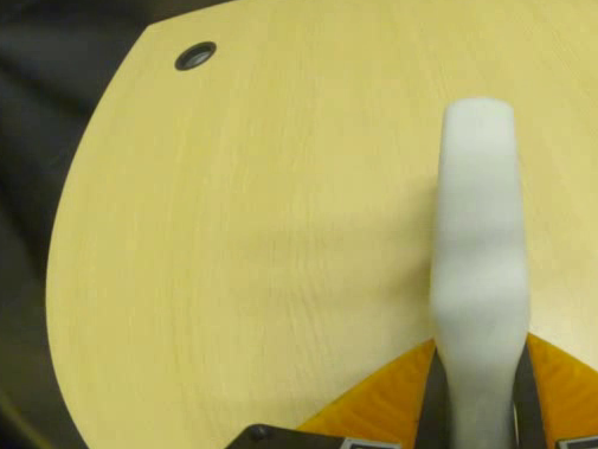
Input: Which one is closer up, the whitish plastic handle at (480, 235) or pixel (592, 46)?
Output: the whitish plastic handle at (480, 235)
